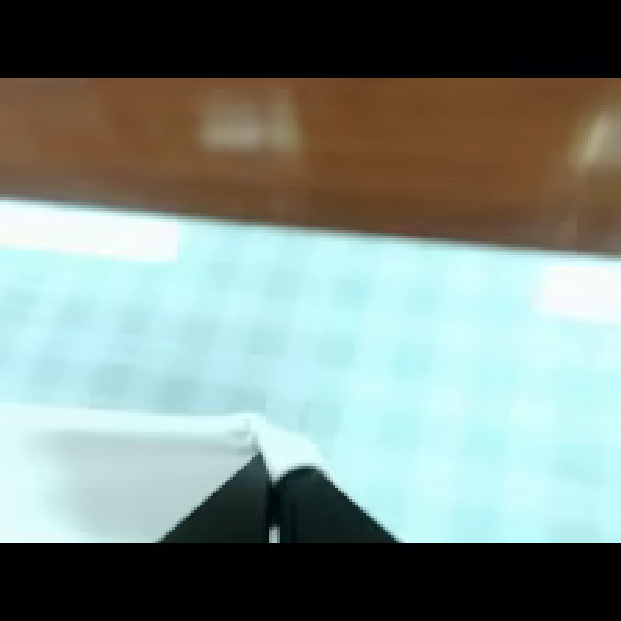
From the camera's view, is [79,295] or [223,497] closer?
[223,497]

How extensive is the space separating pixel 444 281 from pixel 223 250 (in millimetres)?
257

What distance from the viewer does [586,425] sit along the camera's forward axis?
1.915 ft

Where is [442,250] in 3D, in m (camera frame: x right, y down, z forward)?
(0.190, -0.104, 0.701)

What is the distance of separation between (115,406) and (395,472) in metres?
0.298

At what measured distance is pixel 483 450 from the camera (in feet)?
1.936

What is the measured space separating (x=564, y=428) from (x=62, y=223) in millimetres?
627

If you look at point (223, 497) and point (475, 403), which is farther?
point (475, 403)

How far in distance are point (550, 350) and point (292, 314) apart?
26.4cm

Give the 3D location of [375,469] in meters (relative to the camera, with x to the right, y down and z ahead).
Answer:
(0.100, 0.118, 0.598)

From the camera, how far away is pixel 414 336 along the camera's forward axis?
65.9 cm

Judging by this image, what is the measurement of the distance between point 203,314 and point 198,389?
9.3 centimetres

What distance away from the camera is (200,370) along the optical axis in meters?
0.681

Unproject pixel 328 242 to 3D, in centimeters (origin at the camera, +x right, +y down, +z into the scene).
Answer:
(6.8, -11.9, 73.7)

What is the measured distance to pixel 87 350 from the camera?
0.717m

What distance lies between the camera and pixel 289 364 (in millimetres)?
667

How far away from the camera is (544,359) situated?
624 mm

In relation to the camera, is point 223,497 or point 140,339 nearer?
point 223,497

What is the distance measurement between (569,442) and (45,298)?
23.19 inches

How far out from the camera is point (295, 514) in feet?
0.514

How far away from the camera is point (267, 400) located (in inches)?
25.62
